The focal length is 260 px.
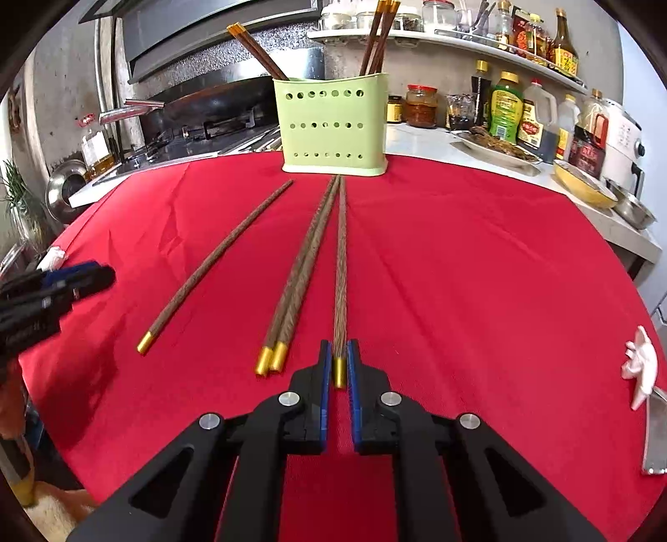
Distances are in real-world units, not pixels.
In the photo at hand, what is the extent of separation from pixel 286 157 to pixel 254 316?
0.255 metres

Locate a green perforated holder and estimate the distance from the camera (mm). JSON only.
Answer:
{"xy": [334, 125], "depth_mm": 270}

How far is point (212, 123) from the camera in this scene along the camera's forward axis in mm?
541

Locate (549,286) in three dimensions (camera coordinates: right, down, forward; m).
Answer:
(0.179, 0.001, 0.161)

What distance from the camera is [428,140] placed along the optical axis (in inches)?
19.45

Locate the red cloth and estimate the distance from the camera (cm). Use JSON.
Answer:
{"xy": [480, 292], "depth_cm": 16.2}

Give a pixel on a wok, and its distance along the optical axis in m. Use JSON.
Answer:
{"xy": [209, 104], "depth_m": 0.458}

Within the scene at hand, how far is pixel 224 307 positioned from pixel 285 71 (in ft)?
2.791

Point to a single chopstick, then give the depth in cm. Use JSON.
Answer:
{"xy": [211, 259], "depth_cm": 19.3}

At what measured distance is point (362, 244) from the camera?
203mm

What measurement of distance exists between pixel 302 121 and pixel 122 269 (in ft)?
0.889

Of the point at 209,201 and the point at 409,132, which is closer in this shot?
the point at 209,201

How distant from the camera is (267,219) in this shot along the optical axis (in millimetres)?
237

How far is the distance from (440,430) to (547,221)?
0.315m

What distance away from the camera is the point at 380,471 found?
0.091m

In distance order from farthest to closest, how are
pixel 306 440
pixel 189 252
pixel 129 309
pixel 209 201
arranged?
1. pixel 209 201
2. pixel 189 252
3. pixel 129 309
4. pixel 306 440

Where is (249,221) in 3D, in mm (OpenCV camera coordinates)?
(-84, -61, 233)

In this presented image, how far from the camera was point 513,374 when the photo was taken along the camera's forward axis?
11.6 cm

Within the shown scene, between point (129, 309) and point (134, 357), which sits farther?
point (129, 309)

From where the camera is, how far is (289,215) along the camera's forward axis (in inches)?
9.48

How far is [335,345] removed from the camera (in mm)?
137
